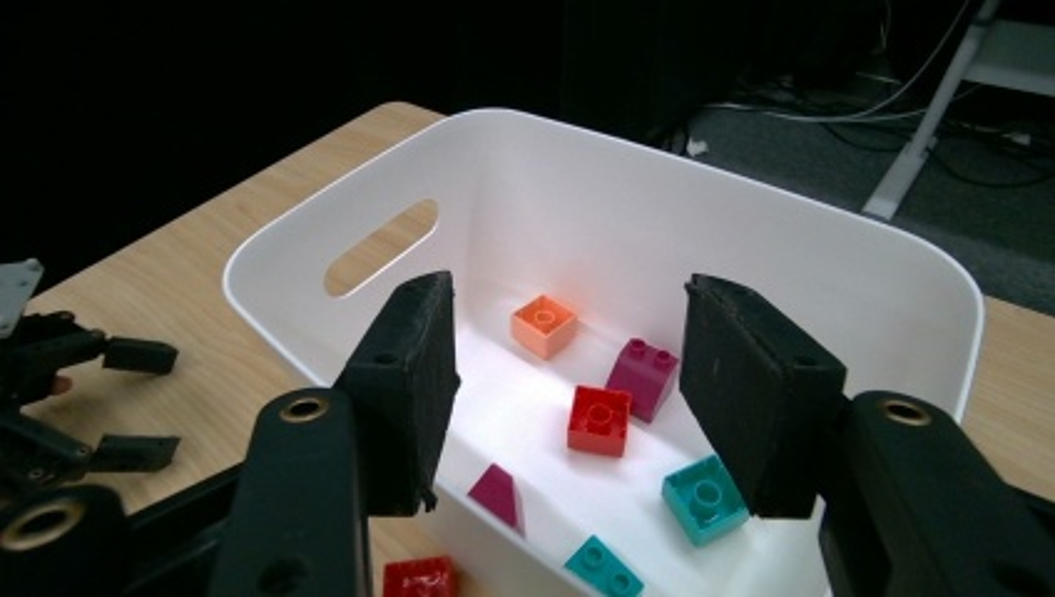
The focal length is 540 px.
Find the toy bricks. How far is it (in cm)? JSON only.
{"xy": [598, 419], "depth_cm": 30.9}
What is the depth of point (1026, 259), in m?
1.301
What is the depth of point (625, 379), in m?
0.314
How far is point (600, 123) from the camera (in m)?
1.540
